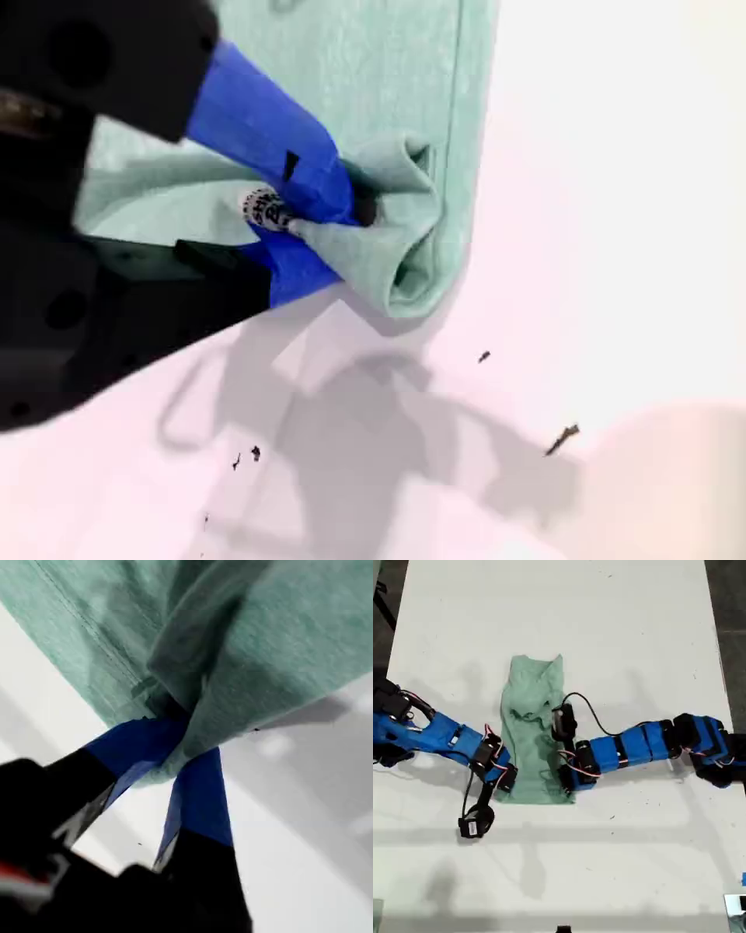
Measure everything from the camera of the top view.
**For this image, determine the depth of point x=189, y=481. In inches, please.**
Roughly 5.7 in from the viewpoint.

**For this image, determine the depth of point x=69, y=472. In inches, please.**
Roughly 6.7 in from the viewpoint.

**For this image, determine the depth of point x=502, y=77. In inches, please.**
Roughly 5.2 in from the viewpoint.

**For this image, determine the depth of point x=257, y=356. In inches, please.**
Roughly 5.5 in from the viewpoint.

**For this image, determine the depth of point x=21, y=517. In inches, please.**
Roughly 7.1 in from the viewpoint.

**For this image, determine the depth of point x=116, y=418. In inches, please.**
Roughly 6.4 in from the viewpoint.

